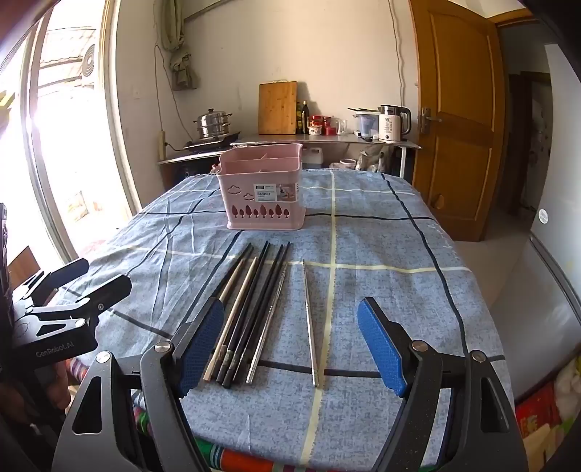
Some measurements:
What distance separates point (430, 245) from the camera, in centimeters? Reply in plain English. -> The camera is separated from point (430, 245) by 32.3 cm.
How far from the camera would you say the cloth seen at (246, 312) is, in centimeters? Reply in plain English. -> The range from the camera to the cloth seen at (246, 312) is 25.4 cm.
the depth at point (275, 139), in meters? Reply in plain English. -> The camera sees point (275, 139) at a depth of 1.360 m.
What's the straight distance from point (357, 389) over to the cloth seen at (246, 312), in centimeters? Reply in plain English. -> Straight-line distance, point (357, 389) to the cloth seen at (246, 312): 15.1 cm.
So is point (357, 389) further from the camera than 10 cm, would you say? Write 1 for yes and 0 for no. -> 1
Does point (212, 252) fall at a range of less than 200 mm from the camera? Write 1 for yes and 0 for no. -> 0
